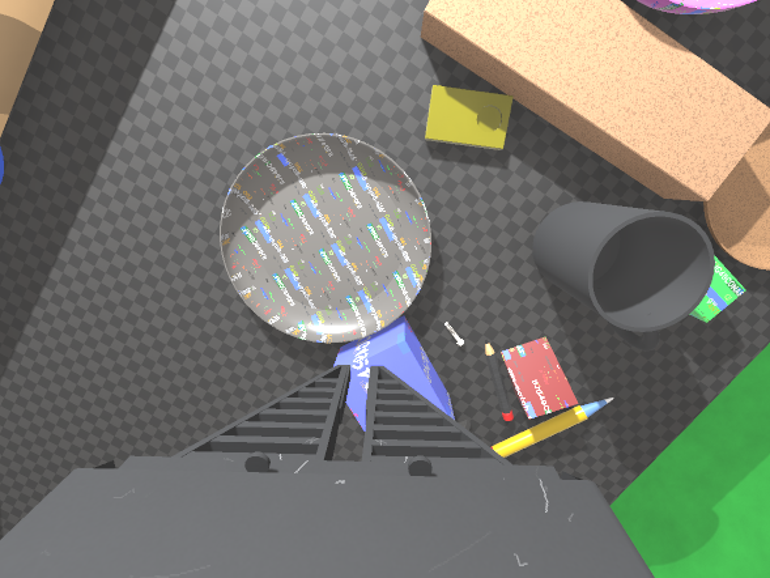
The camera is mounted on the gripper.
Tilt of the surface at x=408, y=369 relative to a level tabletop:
0°
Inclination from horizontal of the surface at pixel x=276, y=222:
0°
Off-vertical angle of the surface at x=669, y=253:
0°
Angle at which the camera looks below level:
73°
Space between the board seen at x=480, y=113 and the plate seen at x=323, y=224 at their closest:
3 cm
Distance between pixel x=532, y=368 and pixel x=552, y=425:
7 cm
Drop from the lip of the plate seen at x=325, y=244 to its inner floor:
2 cm
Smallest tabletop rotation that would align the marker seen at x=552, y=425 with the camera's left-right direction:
30°
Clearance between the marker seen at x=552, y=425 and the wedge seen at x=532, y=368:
3 cm
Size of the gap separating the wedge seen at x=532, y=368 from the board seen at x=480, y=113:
19 cm
